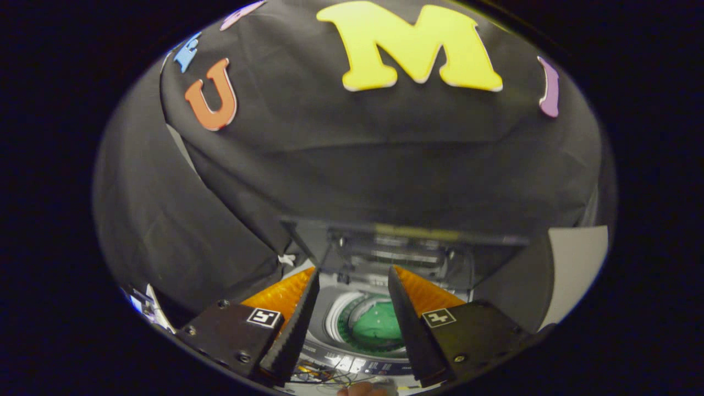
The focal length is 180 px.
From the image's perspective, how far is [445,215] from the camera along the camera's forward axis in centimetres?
60.6

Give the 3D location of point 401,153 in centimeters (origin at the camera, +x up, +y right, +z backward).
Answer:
(14.3, 11.8, -44.9)

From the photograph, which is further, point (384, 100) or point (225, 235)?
point (225, 235)

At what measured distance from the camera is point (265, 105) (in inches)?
14.96

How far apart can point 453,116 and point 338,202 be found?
513 millimetres

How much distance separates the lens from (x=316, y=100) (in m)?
0.361

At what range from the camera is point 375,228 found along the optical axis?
0.644ft

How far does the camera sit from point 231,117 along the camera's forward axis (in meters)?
0.416

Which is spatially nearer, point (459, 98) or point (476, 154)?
point (459, 98)

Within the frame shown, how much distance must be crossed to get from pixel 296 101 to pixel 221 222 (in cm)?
79.1

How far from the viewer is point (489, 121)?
11.83 inches

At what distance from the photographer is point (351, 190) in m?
0.603

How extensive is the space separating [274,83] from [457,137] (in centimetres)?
50.2

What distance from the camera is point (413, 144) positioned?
417 millimetres

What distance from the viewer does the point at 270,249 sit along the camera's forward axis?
42.09 inches

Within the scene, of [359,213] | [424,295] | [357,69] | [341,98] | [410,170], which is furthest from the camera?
[359,213]

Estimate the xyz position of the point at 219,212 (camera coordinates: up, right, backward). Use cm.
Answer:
(-6.8, -71.2, -70.9)

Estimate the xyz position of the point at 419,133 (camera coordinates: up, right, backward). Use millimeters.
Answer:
(190, 154, -388)

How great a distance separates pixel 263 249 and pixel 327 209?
672 millimetres

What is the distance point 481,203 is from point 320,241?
56.6 cm

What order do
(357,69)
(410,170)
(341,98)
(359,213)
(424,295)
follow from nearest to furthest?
(424,295) < (357,69) < (341,98) < (410,170) < (359,213)

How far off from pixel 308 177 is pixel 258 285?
1073mm

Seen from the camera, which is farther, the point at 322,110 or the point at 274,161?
the point at 274,161
